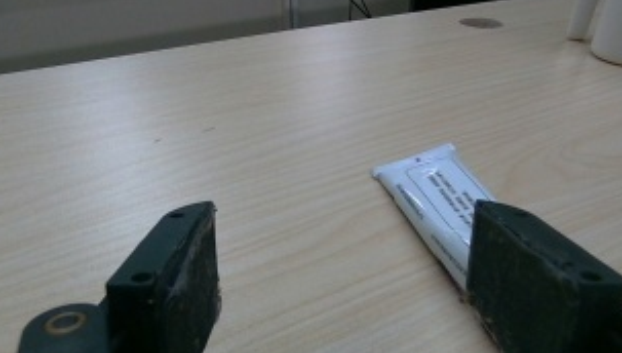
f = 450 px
Of the two, the spot at 356,317 and the spot at 191,312, the farther is the spot at 356,317.
The picture puts the spot at 526,175 at a depth of 24 centimeters.
Looking through the camera, the spot at 46,122 is about 31 centimeters away.
Seen from the camera, the spot at 586,3 lies at a depth of 44 centimeters.
Taking depth into account, the spot at 487,239 and the spot at 586,3 are 45 centimeters apart.
The depth of the spot at 341,284 is 18 centimeters.
The spot at 341,284 and the spot at 46,122 are 25 centimeters apart.
The picture puts the spot at 487,239 at a depth of 9 centimeters.
